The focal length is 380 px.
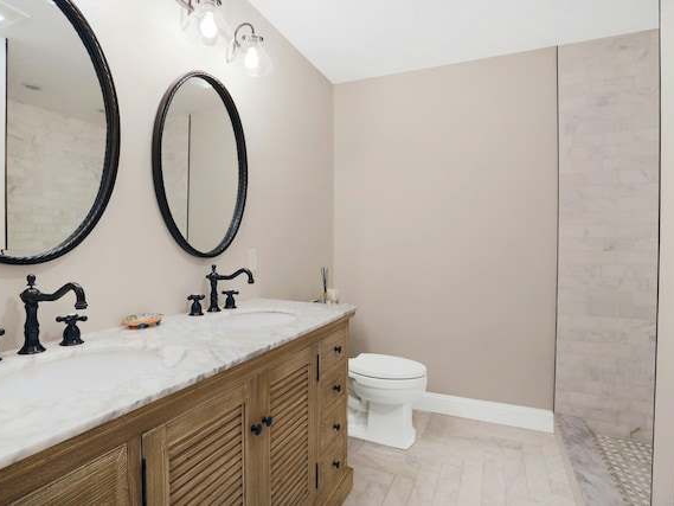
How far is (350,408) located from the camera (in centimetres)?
269

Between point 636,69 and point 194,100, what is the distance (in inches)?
103

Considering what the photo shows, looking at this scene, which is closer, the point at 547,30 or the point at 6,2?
the point at 6,2

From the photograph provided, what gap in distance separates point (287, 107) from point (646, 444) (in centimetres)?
306

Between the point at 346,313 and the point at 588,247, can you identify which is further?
the point at 588,247

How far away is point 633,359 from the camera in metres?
2.43

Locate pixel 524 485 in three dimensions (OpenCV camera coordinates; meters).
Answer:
(0.96, 1.19, 2.00)

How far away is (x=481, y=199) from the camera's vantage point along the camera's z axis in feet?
8.94

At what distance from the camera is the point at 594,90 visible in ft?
8.15

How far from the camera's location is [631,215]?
242 cm

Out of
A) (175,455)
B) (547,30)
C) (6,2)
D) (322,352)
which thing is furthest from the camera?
(547,30)

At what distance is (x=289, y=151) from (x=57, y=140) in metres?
1.45

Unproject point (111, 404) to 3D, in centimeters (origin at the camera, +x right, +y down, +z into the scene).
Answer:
(-42, 28, 70)

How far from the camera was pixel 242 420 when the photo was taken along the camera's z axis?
109cm

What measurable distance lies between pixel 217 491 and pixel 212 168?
1.35m

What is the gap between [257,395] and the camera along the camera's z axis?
1162 mm

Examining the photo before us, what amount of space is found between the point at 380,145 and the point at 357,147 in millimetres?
194

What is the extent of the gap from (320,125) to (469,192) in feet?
3.97

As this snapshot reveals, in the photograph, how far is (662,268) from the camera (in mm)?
1042

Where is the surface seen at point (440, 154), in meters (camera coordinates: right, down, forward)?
(0.75, -0.72, 2.82)

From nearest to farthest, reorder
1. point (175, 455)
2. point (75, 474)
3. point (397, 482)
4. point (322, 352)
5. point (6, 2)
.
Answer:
point (75, 474) → point (175, 455) → point (6, 2) → point (322, 352) → point (397, 482)

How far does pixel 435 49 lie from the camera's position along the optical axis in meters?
2.58

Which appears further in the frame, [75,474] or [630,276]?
[630,276]
